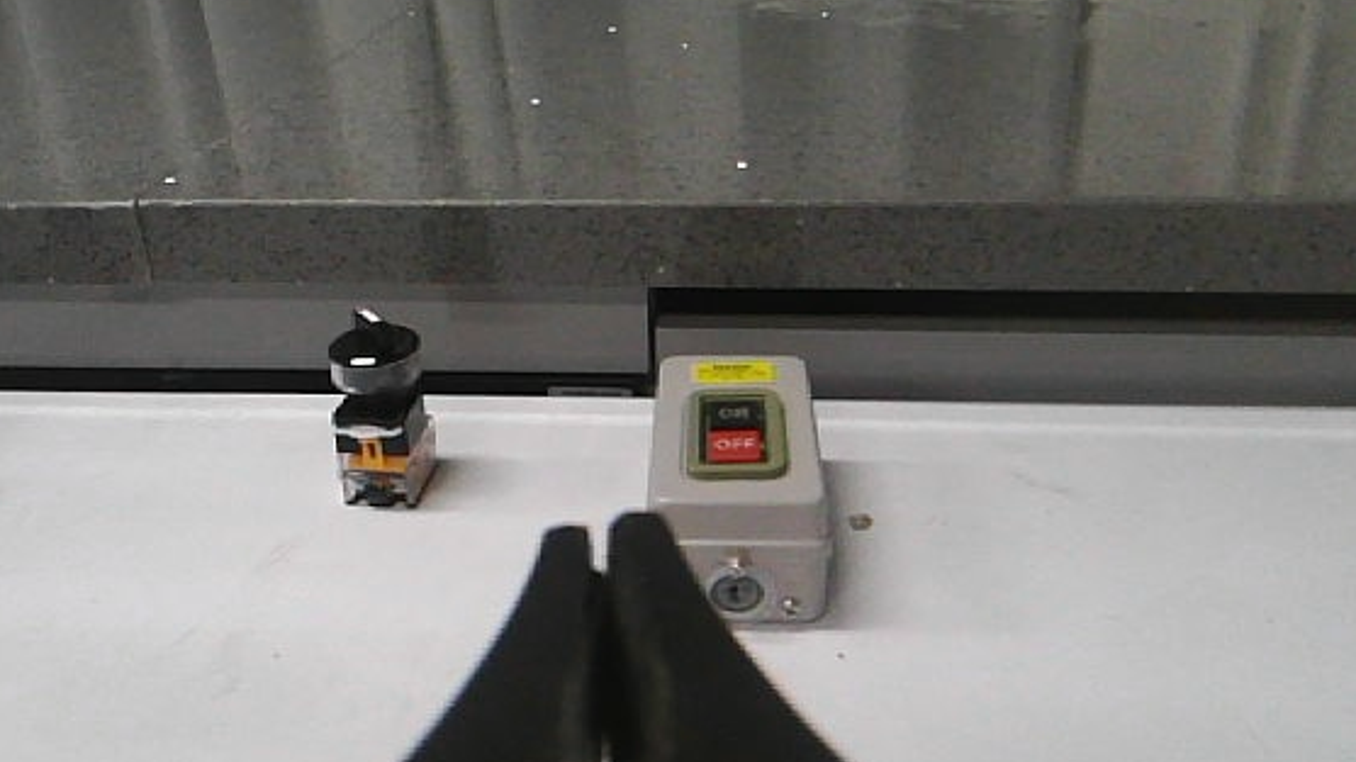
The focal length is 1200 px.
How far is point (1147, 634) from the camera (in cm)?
38.5
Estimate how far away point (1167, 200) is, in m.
0.470
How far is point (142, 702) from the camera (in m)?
0.375
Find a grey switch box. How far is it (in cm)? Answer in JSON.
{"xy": [738, 492], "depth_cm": 38.1}
